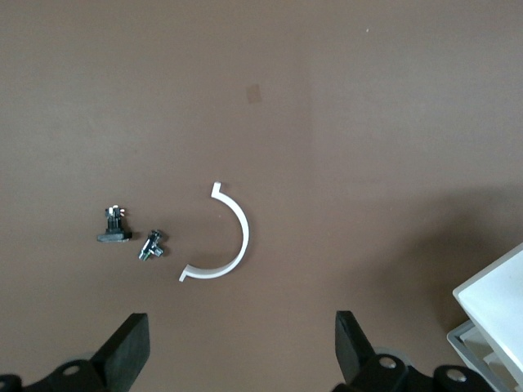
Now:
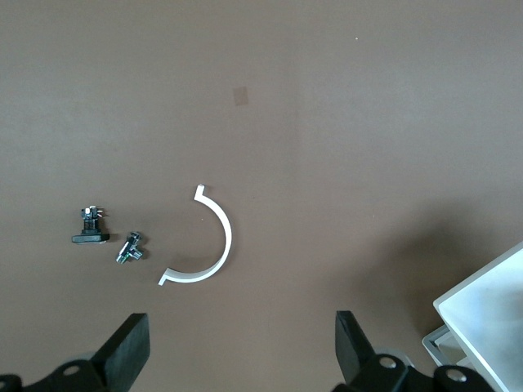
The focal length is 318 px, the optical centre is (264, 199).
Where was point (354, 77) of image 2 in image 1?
[366, 70]
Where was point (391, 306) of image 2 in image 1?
[413, 300]
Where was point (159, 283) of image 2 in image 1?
[180, 280]
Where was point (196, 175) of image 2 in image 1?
[213, 172]
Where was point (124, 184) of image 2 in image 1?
[144, 184]
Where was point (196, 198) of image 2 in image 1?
[213, 195]
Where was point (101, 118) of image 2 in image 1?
[122, 122]
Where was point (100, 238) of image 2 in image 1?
[123, 237]
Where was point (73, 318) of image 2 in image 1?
[100, 314]
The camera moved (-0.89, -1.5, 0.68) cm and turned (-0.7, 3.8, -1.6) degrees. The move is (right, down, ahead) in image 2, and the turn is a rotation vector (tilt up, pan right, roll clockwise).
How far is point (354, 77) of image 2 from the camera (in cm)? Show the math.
Same point in image 1: (366, 70)
Lens distortion: small
Corrected for the turn = (366, 70) rotated by (0.7, -3.8, 1.6) degrees = (347, 71)
Disparity in x = 347 − 354 = -7 px, too small to triangulate
Depth by eye ≈ 53.5 cm
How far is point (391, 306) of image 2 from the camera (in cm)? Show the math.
Same point in image 1: (413, 300)
Lens distortion: small
Corrected for the turn = (413, 300) rotated by (0.7, -3.8, 1.6) degrees = (385, 297)
Disparity in y = 297 − 306 = -9 px, too small to triangulate
Depth by eye ≈ 59.7 cm
